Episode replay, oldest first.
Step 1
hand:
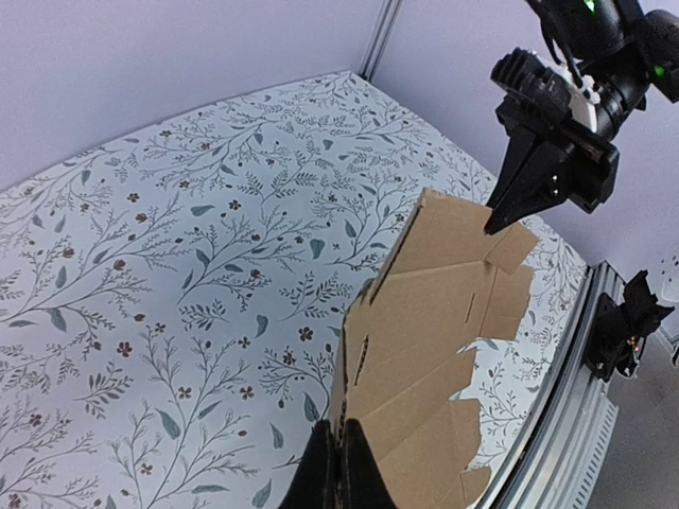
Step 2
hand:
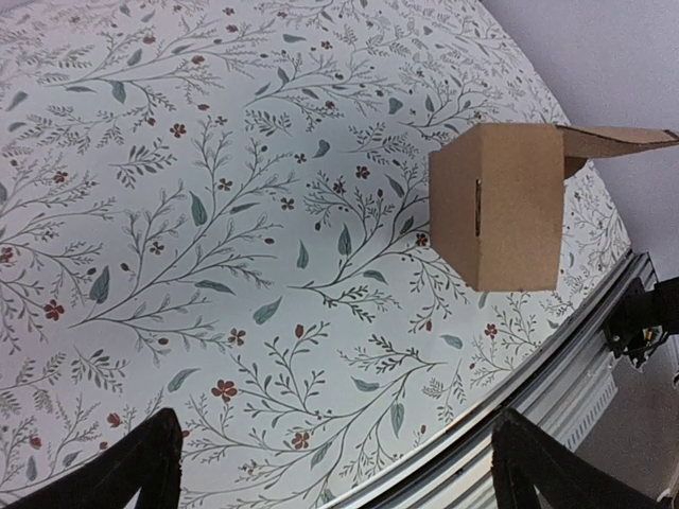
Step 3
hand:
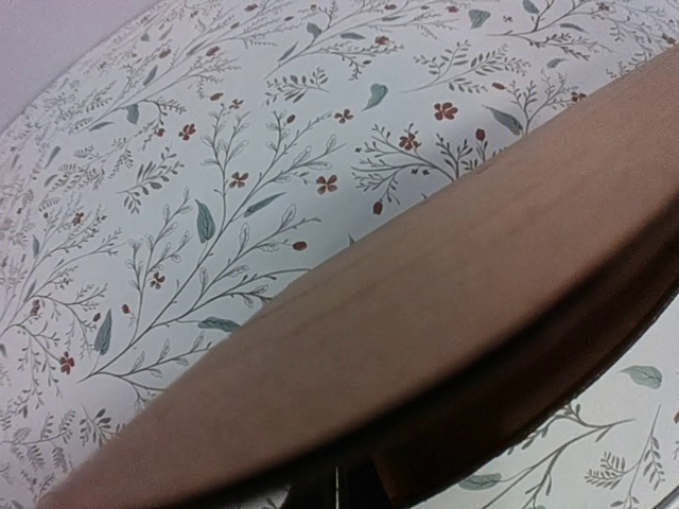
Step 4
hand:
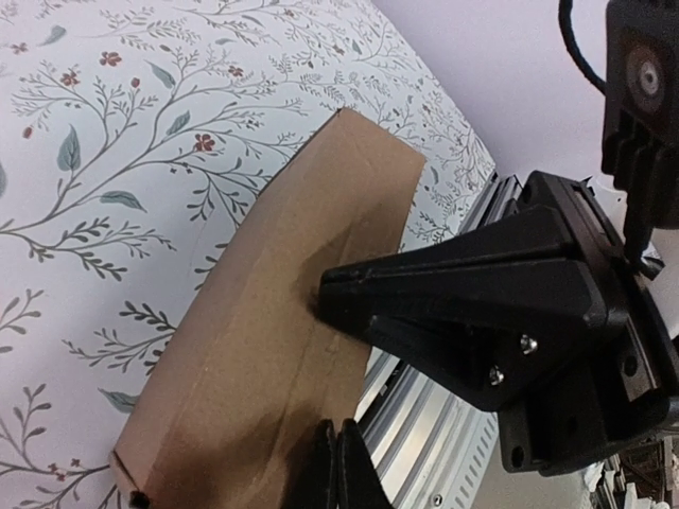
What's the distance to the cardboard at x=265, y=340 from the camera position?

99 millimetres.

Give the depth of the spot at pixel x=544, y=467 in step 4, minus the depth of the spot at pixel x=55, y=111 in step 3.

-267 millimetres.

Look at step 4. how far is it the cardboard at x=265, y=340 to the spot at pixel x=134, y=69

220 millimetres.

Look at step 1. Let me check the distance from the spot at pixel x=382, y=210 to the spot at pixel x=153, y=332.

362 millimetres.

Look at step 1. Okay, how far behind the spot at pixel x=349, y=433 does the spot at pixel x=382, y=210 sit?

461 millimetres.

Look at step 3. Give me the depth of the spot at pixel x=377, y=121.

228 millimetres.

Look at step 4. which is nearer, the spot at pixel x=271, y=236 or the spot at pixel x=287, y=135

The spot at pixel x=271, y=236.

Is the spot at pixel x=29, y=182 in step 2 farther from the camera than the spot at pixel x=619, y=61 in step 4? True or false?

True.

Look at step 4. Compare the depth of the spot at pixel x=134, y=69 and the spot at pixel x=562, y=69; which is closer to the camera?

The spot at pixel x=134, y=69.

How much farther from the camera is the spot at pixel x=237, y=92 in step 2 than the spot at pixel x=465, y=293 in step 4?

272 millimetres.

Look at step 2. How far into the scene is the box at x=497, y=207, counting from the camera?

179 millimetres.

